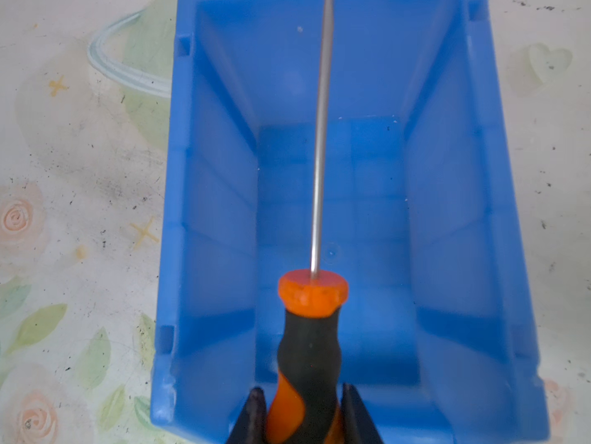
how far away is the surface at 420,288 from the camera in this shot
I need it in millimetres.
195
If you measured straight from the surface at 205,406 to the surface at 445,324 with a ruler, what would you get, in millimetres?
135
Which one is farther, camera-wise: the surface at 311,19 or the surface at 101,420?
surface at 101,420
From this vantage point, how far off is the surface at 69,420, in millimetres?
233
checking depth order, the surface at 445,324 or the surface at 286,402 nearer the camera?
surface at 286,402
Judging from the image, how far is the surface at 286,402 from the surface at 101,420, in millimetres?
248
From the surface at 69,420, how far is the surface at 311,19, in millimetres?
336
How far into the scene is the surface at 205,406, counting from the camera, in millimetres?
136
